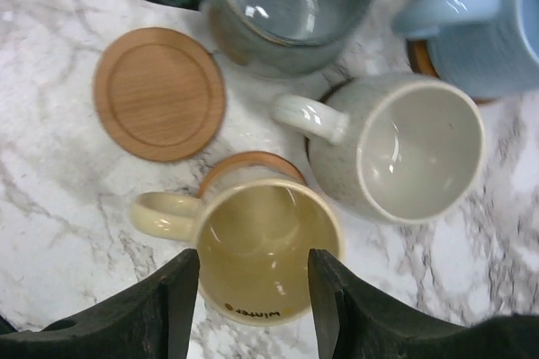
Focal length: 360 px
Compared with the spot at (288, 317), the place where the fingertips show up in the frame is higher.
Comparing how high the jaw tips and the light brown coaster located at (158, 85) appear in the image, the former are lower.
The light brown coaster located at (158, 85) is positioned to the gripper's left.
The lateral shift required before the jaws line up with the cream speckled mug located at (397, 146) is 10.8 centimetres right.
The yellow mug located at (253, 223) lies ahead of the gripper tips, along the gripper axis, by 8.1 centimetres.
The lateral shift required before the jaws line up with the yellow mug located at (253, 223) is 0.4 centimetres left.
